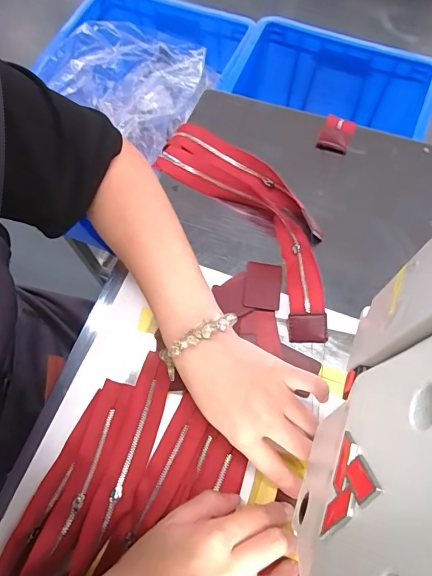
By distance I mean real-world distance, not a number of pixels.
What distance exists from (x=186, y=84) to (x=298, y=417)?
690 mm

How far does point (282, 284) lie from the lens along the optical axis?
0.388 meters

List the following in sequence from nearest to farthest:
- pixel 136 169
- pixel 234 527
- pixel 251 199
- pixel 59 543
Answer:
pixel 234 527
pixel 59 543
pixel 136 169
pixel 251 199

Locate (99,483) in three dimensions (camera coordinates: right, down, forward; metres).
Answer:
(-0.098, 0.163, 0.323)

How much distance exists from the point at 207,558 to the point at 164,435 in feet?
0.366

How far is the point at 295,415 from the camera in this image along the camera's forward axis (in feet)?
0.959

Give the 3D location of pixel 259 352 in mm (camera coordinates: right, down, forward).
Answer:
(34, 51, 309)

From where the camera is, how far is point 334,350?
36.1 centimetres

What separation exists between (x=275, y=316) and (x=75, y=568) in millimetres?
261

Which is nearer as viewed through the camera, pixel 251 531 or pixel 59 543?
pixel 251 531

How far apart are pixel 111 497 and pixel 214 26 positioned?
0.891 metres

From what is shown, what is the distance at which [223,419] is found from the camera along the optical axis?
0.945 feet

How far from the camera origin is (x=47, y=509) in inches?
12.47

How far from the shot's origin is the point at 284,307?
0.376 meters

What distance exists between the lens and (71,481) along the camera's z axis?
1.054 ft

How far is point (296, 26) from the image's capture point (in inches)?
31.41

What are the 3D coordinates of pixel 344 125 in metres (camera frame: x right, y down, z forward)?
(0.148, -0.186, 0.462)

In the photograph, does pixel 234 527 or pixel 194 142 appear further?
pixel 194 142

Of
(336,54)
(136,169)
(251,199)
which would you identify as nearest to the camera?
(136,169)

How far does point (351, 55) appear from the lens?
2.621 feet

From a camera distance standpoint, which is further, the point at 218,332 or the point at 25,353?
the point at 25,353

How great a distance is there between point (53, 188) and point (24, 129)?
0.042 m

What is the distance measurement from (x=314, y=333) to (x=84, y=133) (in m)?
0.273
